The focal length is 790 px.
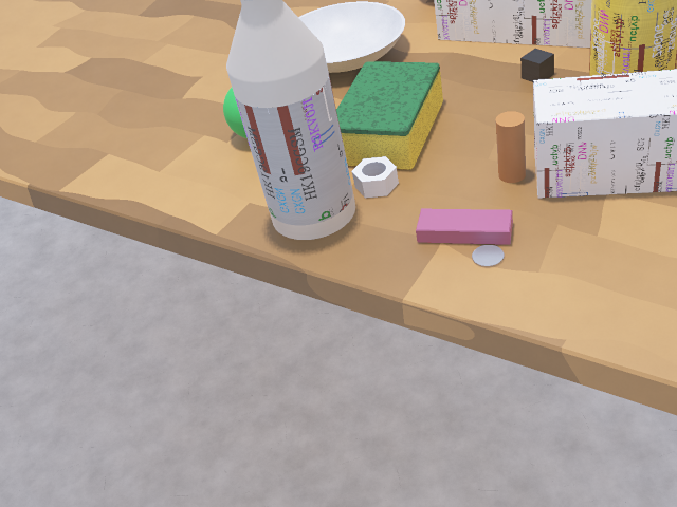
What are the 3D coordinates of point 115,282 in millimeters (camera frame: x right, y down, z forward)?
(-586, 77, 2107)

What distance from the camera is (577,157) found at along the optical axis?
585mm

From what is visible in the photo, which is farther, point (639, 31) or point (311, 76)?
point (639, 31)

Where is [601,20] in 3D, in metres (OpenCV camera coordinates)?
(0.221, -0.196, 0.660)

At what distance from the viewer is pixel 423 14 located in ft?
2.93

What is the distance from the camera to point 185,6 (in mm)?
1024

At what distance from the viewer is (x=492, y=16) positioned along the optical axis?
795 millimetres

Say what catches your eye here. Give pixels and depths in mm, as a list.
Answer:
- cube (537, 66): 728 mm
- coin (488, 256): 574 mm
- bowl (354, 32): 873 mm
- box (623, 133): 566 mm

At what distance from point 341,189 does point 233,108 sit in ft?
0.54

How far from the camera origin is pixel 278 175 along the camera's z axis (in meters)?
0.59

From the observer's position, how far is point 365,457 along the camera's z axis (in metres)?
1.56

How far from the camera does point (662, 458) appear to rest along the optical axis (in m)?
1.44

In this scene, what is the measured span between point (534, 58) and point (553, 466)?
0.96m

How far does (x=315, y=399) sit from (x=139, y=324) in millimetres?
538

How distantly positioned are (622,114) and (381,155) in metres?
0.20

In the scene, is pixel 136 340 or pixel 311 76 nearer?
pixel 311 76

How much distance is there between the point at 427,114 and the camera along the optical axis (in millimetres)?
698

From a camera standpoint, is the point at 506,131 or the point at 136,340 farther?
the point at 136,340
